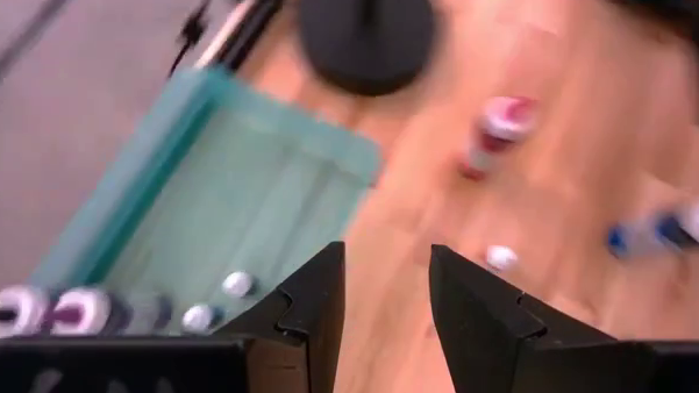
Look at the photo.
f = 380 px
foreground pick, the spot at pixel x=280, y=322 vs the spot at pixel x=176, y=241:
spot at pixel x=280, y=322
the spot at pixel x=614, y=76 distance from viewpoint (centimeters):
38.1
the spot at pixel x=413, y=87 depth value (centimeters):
38.0
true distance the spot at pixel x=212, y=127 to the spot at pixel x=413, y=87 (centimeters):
20.3
